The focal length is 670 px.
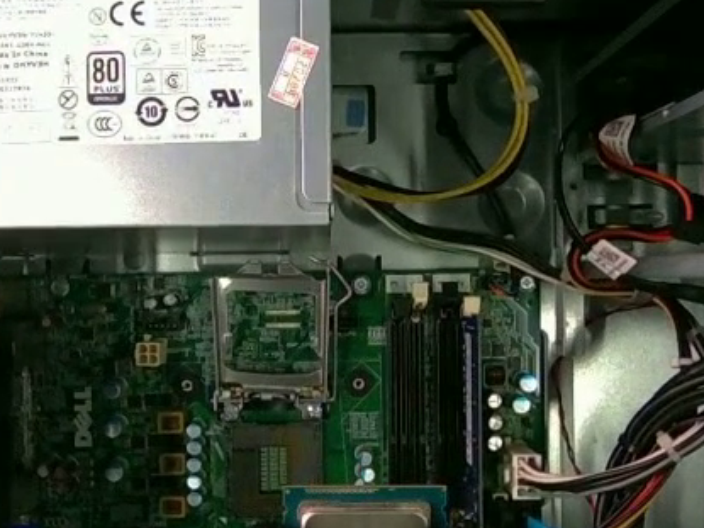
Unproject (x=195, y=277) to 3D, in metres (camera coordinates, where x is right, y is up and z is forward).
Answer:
(-0.069, -0.006, 0.293)

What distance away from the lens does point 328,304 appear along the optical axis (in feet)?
0.958

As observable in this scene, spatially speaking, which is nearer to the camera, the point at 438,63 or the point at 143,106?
the point at 143,106

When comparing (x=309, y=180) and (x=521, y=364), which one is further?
(x=521, y=364)

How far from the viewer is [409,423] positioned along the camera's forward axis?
28.8cm

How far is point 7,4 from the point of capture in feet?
0.497

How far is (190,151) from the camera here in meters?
0.152

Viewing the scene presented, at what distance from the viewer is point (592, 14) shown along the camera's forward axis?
28.2cm

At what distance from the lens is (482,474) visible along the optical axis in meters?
0.276

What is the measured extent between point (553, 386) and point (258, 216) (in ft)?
0.657

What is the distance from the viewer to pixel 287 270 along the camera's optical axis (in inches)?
11.47

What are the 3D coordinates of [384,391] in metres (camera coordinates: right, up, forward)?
(0.014, -0.056, 0.295)

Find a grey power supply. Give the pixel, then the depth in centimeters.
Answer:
(56, 56), 15.2 centimeters

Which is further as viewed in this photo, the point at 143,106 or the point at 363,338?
the point at 363,338

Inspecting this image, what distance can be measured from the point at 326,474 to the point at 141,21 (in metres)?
0.206

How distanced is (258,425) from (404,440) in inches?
2.50

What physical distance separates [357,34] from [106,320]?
0.170 meters

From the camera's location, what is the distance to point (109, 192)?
5.97 inches
